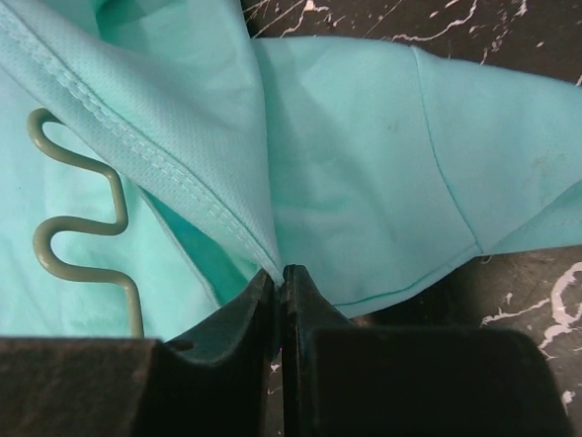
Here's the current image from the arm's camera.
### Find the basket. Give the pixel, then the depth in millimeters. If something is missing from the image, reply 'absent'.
absent

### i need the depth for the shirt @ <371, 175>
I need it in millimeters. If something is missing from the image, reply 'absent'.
Maybe 185 millimetres.

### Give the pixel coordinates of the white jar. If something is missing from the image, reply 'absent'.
absent

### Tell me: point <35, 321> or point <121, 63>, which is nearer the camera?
Point <121, 63> is nearer the lens.

